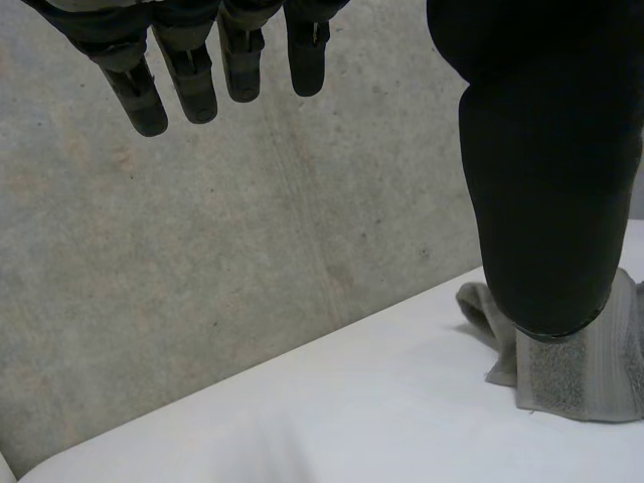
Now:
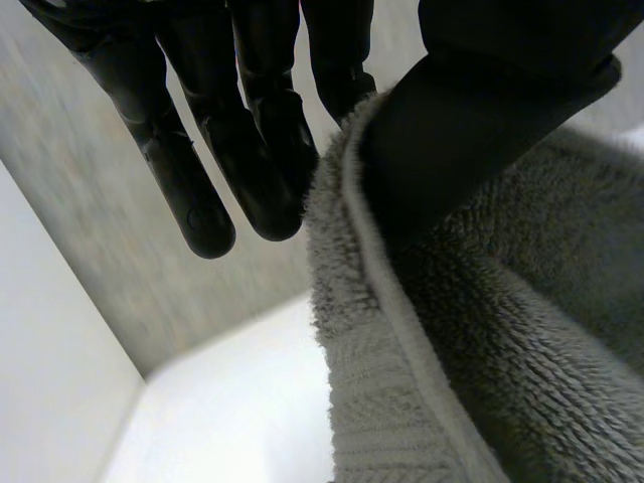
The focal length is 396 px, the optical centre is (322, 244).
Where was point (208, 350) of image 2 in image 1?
[102, 443]
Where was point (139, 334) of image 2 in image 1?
[18, 420]
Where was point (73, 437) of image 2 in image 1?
out of view
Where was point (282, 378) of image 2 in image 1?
out of view
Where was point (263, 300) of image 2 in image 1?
[175, 384]
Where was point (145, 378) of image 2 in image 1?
[16, 476]
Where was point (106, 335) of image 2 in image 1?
out of view
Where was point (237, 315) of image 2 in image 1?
[144, 400]
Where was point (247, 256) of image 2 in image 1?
[161, 335]
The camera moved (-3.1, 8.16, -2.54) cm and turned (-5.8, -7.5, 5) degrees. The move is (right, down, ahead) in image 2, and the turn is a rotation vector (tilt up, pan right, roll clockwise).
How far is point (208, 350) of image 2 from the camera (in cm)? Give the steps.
Same point in image 1: (102, 443)
Lens distortion: small
Without the rotation = (102, 443) rotated by (5.8, 7.5, -5) degrees = (188, 400)
Disparity in y = 400 − 350 = 50 px
Pixels from centre = 400 − 244 = 156 px
Depth = (focal length × move down − pixels from centre × move ahead) / disparity = (396 × 8.16 − 156 × (-2.54)) / 50 = (3231.36 − (-396.24)) / 50 = 3627.6 / 50 = 72.6 cm
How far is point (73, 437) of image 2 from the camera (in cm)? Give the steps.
Same point in image 1: out of view, so can't triangulate
Depth by eye ≈ 49.0 cm
